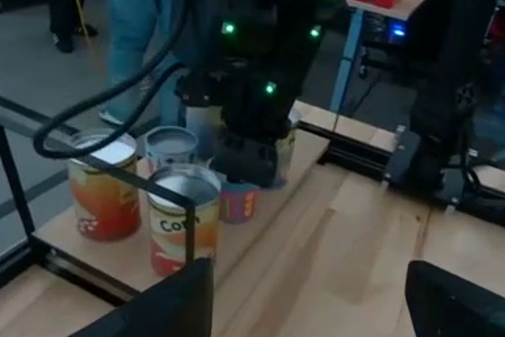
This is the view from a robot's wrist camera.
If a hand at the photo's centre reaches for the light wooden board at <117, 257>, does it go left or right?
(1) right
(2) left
(2)

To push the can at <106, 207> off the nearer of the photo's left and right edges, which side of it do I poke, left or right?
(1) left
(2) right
(2)

